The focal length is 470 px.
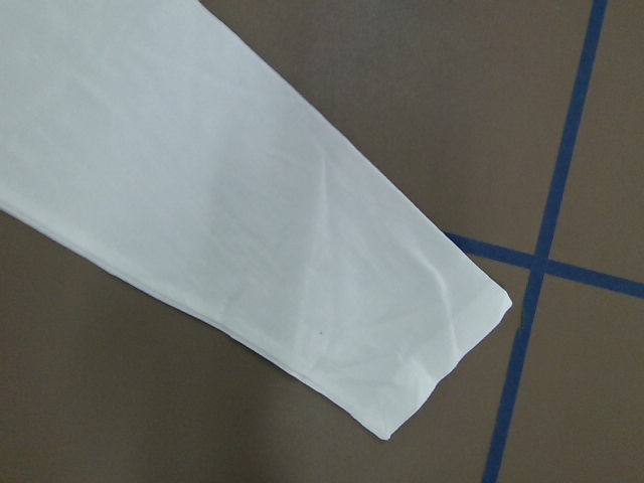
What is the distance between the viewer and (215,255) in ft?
0.980

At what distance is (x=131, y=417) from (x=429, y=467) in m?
0.195

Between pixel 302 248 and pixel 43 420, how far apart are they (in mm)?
196

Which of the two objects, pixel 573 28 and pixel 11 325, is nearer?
pixel 11 325

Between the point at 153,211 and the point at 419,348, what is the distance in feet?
0.632

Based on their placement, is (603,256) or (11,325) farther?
(603,256)

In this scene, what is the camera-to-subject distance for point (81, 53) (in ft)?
0.976

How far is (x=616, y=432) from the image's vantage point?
31.1 centimetres

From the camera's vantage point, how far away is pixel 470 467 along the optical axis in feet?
1.002

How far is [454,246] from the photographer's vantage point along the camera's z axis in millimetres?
304

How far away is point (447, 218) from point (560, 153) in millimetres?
90

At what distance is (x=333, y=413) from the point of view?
30.2cm

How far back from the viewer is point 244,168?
30.0cm

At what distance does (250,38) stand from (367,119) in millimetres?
94

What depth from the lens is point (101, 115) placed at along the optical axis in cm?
29.7

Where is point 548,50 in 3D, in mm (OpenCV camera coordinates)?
(154, -129, 317)

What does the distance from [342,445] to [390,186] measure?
0.171 metres

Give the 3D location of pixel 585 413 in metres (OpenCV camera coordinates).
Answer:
(0.175, 0.116, 0.310)

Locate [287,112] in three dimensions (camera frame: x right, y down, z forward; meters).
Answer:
(-0.023, -0.083, 0.303)

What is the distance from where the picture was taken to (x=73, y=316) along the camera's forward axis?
296mm
